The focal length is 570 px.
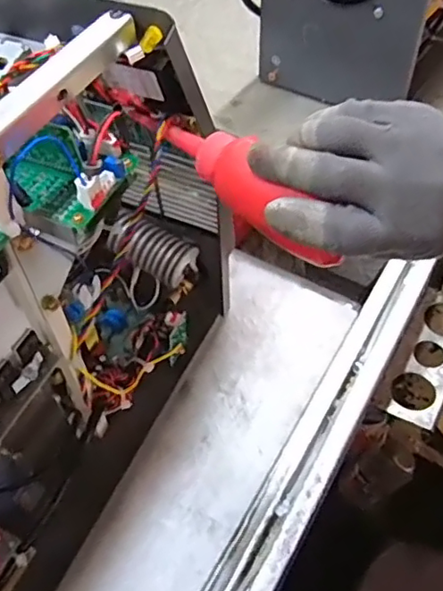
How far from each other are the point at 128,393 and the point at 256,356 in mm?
138

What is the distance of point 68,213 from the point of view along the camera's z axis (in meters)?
0.291

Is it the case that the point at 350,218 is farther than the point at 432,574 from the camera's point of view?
No

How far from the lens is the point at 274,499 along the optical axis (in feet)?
1.471

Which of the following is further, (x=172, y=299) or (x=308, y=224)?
(x=172, y=299)

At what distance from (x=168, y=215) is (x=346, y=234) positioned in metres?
0.256

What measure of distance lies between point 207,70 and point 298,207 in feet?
1.945

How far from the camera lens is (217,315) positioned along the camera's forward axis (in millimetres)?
522

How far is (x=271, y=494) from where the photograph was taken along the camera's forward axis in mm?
450

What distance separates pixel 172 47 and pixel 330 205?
132 millimetres

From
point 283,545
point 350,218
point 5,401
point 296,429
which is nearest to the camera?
point 350,218

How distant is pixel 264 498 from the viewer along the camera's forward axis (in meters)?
0.449

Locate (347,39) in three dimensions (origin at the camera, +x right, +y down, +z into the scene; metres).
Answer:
(0.148, -0.298, 0.651)

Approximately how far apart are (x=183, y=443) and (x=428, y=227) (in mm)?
277

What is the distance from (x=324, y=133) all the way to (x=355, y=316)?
0.930 feet

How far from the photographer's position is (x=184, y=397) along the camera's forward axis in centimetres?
49.4

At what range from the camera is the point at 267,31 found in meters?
0.704

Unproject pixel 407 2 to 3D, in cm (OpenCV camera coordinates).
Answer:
(19.5, -30.7, 58.2)

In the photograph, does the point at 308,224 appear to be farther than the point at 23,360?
No

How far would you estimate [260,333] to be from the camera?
1.758 ft

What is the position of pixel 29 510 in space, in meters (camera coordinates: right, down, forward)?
(-0.142, 0.158, 0.436)

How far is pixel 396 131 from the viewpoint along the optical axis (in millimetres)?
275

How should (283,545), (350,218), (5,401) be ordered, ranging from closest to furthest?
1. (350,218)
2. (5,401)
3. (283,545)
